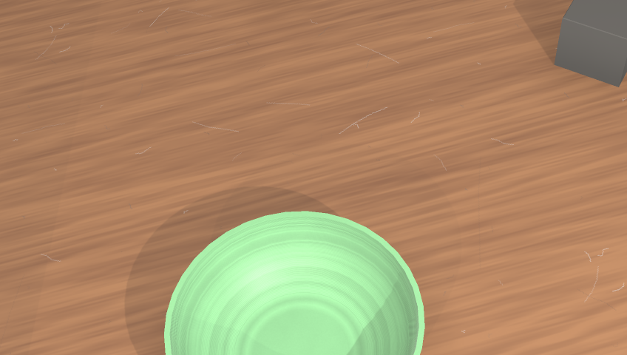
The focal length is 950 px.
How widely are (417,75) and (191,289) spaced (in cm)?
22.3

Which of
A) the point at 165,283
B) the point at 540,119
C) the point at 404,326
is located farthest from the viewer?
the point at 540,119

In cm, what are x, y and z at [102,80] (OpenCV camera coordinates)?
(-14.7, -6.8, 66.2)

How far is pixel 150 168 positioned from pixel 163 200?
0.092 feet

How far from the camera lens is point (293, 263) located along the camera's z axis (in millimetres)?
546

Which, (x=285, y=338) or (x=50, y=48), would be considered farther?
(x=50, y=48)

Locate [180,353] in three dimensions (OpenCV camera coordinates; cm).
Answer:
(-7.0, 9.3, 50.1)

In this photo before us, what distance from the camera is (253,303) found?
1.778 feet

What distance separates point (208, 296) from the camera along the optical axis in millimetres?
529

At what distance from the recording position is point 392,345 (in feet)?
1.677

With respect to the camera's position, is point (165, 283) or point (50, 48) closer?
point (165, 283)

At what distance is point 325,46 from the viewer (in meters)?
0.662

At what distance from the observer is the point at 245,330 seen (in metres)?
0.535

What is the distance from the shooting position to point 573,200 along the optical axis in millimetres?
572

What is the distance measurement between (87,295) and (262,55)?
20.9 cm

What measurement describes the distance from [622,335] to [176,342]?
0.242 metres

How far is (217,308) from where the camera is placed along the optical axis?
0.532 meters

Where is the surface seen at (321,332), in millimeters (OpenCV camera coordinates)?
(4, 87, 531)

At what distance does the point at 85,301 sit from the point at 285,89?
193mm

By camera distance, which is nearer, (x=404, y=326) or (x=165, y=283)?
(x=404, y=326)

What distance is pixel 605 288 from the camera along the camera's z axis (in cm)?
53.7

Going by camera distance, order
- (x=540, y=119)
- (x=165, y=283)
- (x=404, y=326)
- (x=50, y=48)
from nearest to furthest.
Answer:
(x=404, y=326), (x=165, y=283), (x=540, y=119), (x=50, y=48)

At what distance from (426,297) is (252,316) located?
0.327 feet
